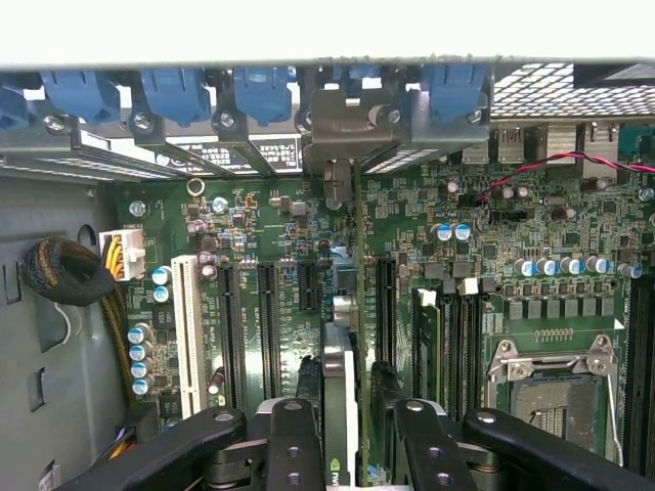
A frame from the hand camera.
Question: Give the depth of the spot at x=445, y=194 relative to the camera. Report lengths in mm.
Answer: 211 millimeters

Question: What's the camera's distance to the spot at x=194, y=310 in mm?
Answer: 204 millimeters

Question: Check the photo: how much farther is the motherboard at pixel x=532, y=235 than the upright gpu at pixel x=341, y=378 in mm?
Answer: 86 millimeters

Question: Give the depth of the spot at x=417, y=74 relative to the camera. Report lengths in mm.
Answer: 96 millimeters

